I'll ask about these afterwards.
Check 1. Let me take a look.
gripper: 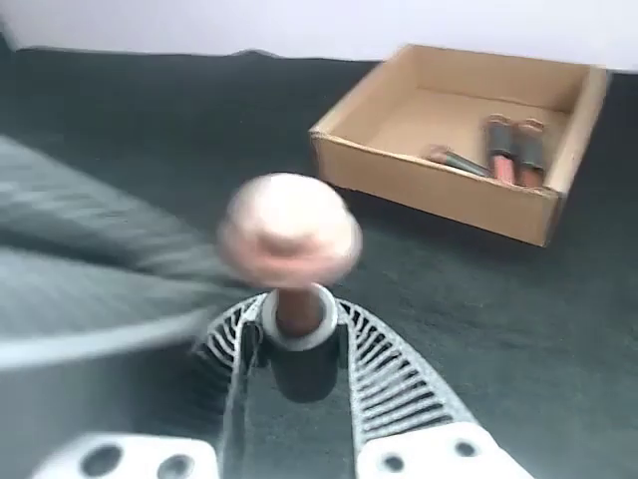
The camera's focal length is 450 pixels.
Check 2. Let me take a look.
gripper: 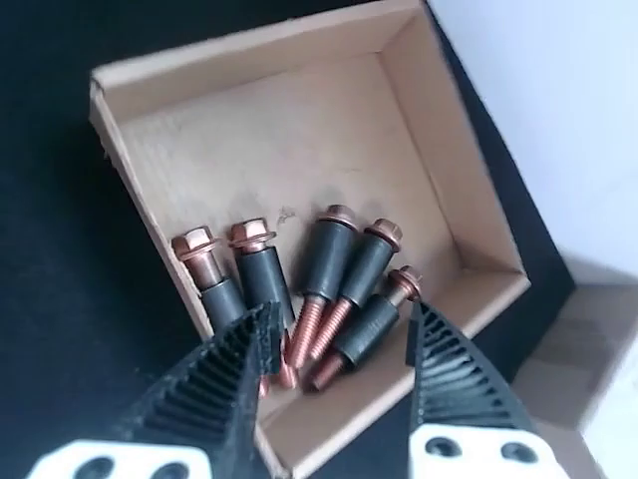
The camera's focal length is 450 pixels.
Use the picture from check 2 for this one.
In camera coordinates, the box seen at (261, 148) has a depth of 21.0 centimeters.
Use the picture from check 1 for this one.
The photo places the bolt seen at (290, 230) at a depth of 7.3 centimeters.
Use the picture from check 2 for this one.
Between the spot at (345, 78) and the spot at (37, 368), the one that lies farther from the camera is the spot at (345, 78).
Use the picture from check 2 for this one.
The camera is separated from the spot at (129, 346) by 18.6 centimeters.
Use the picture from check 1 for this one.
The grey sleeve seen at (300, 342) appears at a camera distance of 11.5 centimeters.
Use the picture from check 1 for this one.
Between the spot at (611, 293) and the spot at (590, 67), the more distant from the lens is the spot at (590, 67).
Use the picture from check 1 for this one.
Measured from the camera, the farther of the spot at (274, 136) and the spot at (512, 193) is the spot at (274, 136).
